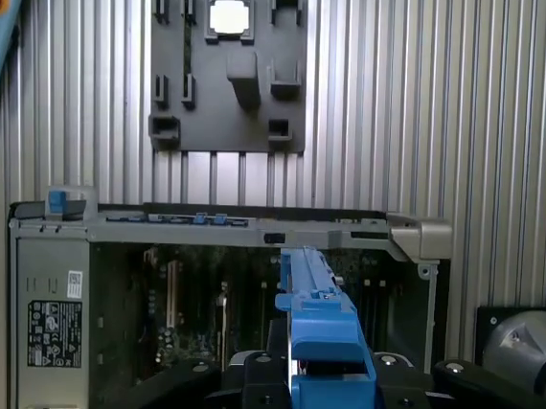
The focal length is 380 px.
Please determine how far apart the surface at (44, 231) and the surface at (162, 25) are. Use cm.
~31.4cm
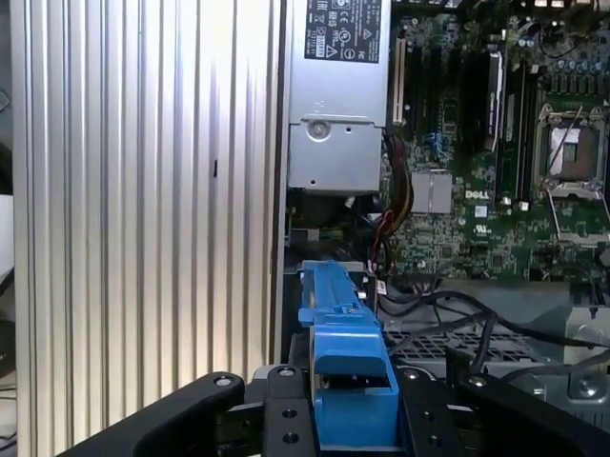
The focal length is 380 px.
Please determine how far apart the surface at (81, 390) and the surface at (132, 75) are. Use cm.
~37.2cm
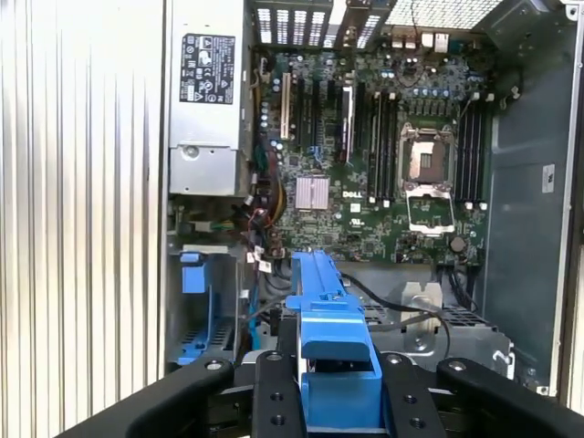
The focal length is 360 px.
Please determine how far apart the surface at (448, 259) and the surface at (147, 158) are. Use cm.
~41.9cm
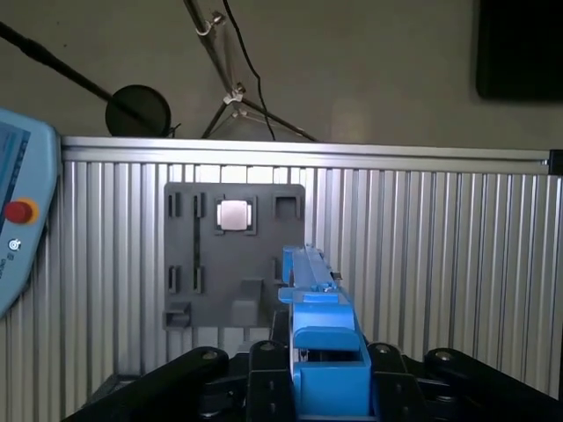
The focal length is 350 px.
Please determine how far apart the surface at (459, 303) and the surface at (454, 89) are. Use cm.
~112.9cm
